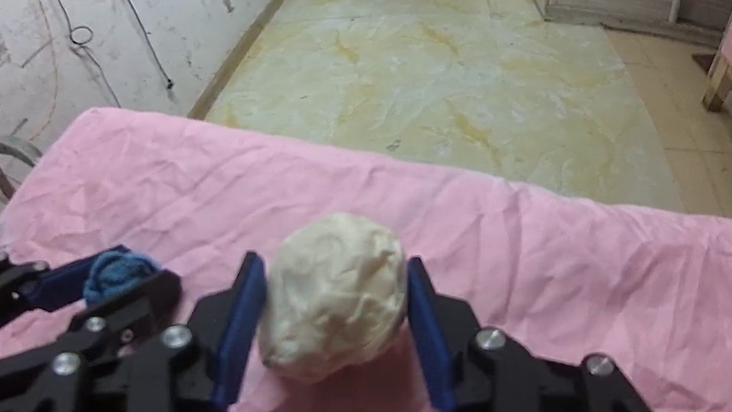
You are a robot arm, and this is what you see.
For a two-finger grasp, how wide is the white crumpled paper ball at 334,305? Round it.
4 cm

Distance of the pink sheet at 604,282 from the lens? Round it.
11 cm

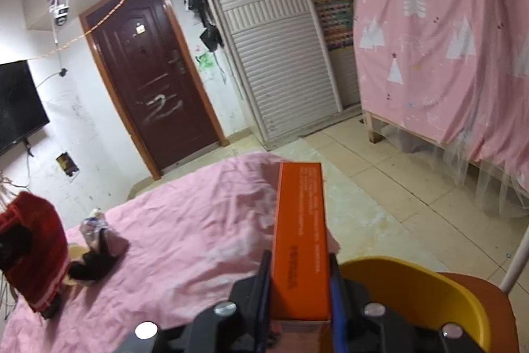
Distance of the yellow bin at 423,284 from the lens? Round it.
28 cm

